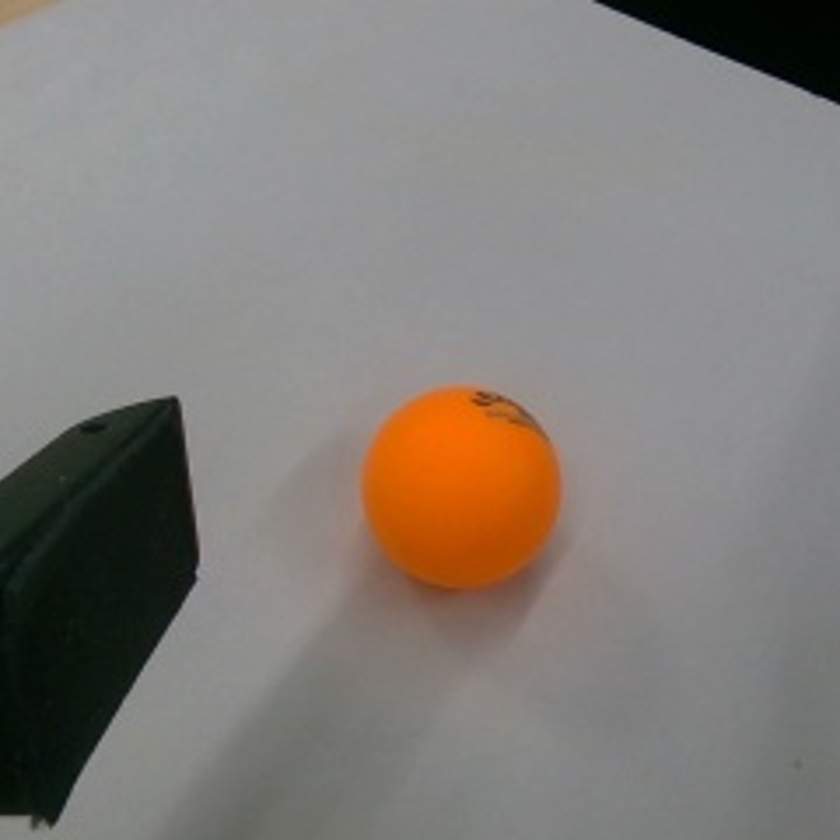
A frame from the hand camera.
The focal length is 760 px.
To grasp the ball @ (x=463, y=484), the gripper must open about 3.9 cm.
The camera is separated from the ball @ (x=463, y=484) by 13.9 cm.
